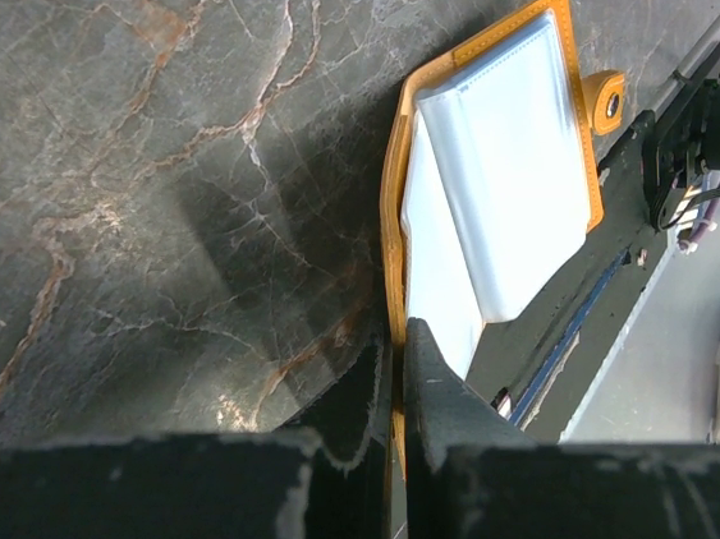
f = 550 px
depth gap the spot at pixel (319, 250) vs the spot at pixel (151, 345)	3.0cm.
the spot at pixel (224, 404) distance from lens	14.1cm.
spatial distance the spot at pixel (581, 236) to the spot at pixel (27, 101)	20.6cm.
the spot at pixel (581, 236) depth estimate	23.5cm.
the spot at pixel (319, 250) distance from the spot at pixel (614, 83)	15.0cm.
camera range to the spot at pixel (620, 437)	39.0cm.
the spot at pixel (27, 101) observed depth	10.0cm.
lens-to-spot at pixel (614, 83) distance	21.7cm.
